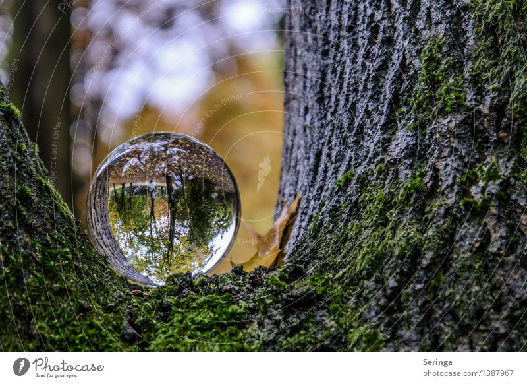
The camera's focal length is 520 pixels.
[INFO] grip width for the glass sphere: 0.076 m
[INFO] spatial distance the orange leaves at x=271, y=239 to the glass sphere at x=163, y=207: 0.090 m
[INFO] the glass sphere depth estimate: 0.251 m
